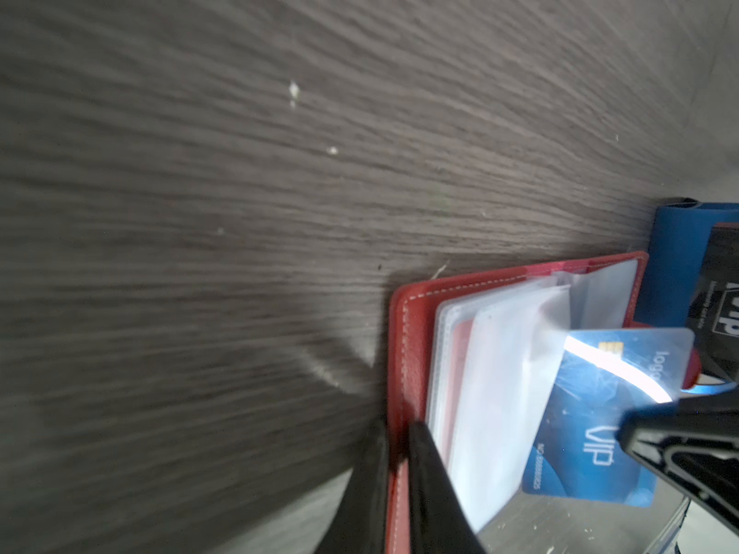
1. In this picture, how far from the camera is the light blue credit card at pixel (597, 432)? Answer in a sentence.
Seen from the camera, the light blue credit card at pixel (597, 432) lies at a depth of 115 mm.
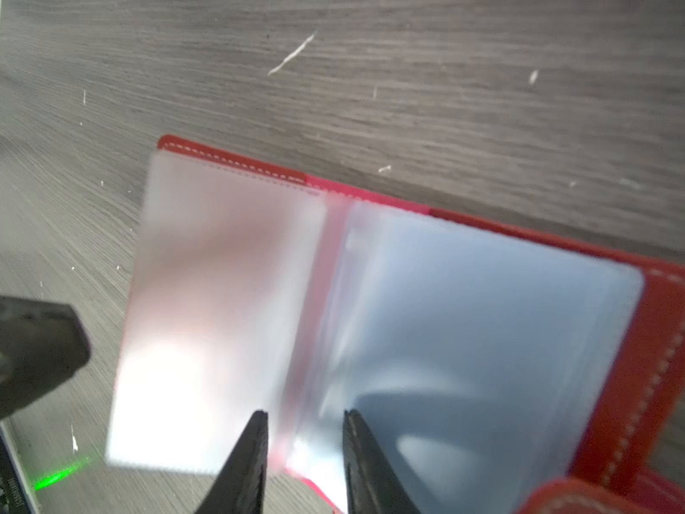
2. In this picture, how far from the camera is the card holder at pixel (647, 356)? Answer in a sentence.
Seen from the camera, the card holder at pixel (647, 356) lies at a depth of 72 mm.
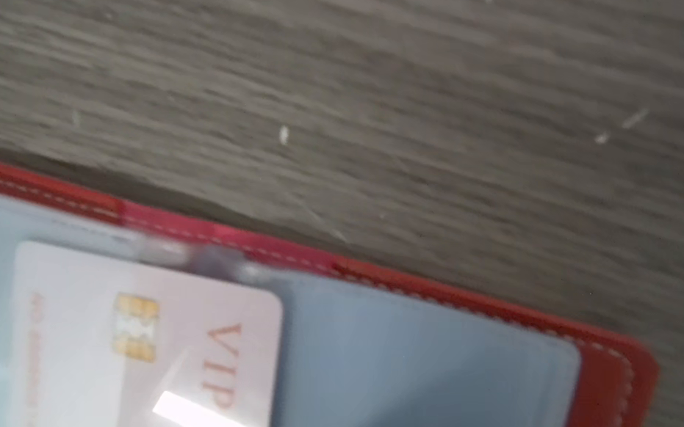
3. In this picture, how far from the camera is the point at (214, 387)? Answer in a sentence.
Seen from the camera, the point at (214, 387) lies at a depth of 95 mm.
